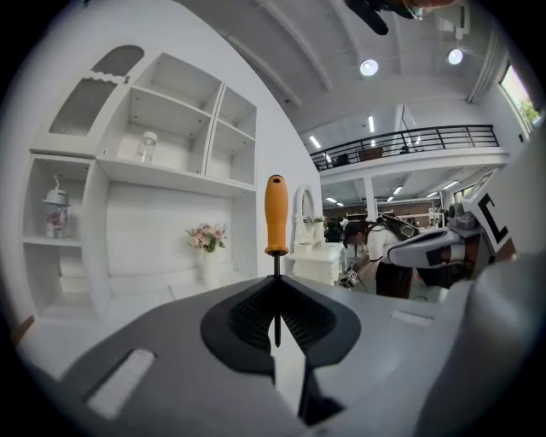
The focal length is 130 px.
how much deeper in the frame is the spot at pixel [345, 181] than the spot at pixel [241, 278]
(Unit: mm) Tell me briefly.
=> 2987 mm.
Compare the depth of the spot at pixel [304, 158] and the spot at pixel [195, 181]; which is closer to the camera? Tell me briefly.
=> That's the spot at pixel [195, 181].
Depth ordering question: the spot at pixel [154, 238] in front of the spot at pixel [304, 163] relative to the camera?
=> yes
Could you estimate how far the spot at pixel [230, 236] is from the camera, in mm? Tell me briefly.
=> 803 mm, roughly.
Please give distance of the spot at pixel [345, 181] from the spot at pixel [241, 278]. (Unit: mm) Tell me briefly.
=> About 4073 mm.
